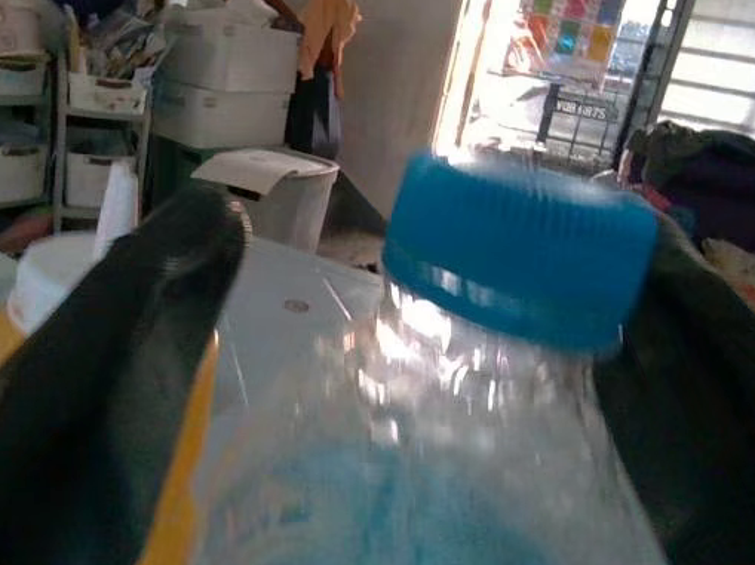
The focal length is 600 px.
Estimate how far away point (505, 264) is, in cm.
6.7
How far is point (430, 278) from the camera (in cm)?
7.2
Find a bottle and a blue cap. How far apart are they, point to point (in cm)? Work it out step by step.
Bottle: pixel (481, 346), depth ≈ 7.3 cm
Blue cap: pixel (537, 254), depth ≈ 6.7 cm
Difference in the image plane ≈ 1.3 cm
Depth difference = 7.3 - 6.7 = 0.6 cm
Distance = √(difference in the image plane² + depth difference²) = √(1.3² + 0.6²) = 1.4 cm
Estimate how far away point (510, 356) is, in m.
0.072
